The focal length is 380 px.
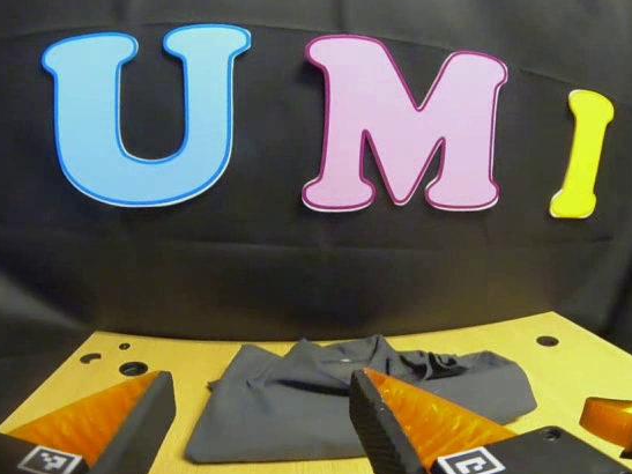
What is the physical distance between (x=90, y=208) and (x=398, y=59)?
1.876 feet

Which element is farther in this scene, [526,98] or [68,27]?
[526,98]

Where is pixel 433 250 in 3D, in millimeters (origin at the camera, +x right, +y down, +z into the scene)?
(213, 29, 645)

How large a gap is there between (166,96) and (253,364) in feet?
1.709

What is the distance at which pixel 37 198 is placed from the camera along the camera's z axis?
501mm

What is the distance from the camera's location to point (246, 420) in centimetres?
46.6

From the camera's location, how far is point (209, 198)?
55.3 centimetres

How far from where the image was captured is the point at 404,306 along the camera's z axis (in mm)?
695

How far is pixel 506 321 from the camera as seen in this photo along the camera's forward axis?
0.776 meters

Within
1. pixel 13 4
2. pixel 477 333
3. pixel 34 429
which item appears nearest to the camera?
pixel 34 429

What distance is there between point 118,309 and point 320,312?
392 millimetres

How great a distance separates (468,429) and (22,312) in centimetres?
81.3

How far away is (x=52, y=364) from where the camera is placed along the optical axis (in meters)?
0.583

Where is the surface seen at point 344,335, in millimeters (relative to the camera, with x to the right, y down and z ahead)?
(61, 221, 708)

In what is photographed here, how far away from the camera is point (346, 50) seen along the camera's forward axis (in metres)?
0.497

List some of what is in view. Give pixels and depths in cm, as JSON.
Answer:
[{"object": "garment", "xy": [335, 394], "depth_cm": 55.9}]

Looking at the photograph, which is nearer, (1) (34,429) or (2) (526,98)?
(1) (34,429)

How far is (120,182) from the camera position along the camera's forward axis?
1.682 ft
